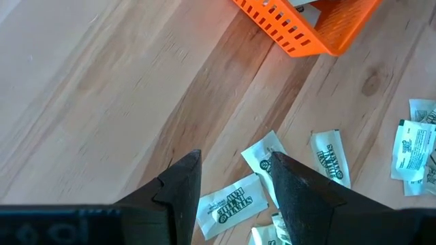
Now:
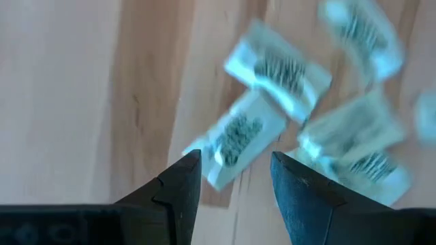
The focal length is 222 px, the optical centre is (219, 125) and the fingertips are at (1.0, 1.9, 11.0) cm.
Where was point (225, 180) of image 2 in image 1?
[213, 233]
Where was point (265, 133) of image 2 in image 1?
[251, 208]
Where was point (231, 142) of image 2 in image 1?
[227, 207]
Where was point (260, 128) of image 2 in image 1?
[250, 203]
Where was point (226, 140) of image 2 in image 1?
[224, 205]
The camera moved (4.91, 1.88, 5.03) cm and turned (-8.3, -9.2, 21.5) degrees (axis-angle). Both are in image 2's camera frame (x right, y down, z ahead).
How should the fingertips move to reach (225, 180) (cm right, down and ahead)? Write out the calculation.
In image 1: (213, 233)
Lens distortion: small
With the camera's turn undone = (213, 233) rotated by (8.3, 9.2, -21.5) degrees = (280, 187)
Shift in x = 280 - 225 = 55 px
Pixels from centre = 280 - 219 = 61 px
Depth = (focal length * move right - pixels from centre * move ahead) / shift = (222 * 4.91 - 61 * 5.03) / 55 = (1090.02 - 306.83) / 55 = 783.19 / 55 = 14.2 cm
Right of the camera = (x - centre x) * depth / focal length = (225 - 219) * 14.2 / 222 = 0.4 cm
Down from the camera = (y - centre y) * depth / focal length = (180 - 125) * 14.2 / 222 = 3.5 cm
Offset = (right, down, depth) - fingertips = (0.4, 3.5, 14.2) - (1.0, 1.9, 11.0) = (-0.6, 1.6, 3.2) cm
Between the fingers? no
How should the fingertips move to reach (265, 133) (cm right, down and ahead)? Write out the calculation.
In image 1: (251, 208)
Lens distortion: small
With the camera's turn undone = (251, 208) rotated by (8.3, 9.2, -21.5) degrees = (309, 153)
Shift in x = 309 - 265 = 44 px
Pixels from centre = 309 - 219 = 90 px
Depth = (focal length * move right - pixels from centre * move ahead) / shift = (222 * 4.91 - 90 * 5.03) / 44 = (1090.02 - 452.7) / 44 = 637.32 / 44 = 14.5 cm
Right of the camera = (x - centre x) * depth / focal length = (265 - 219) * 14.5 / 222 = 3.0 cm
Down from the camera = (y - centre y) * depth / focal length = (133 - 125) * 14.5 / 222 = 0.5 cm
Offset = (right, down, depth) - fingertips = (3.0, 0.5, 14.5) - (1.0, 1.9, 11.0) = (2.0, -1.4, 3.5) cm
Between the fingers? no
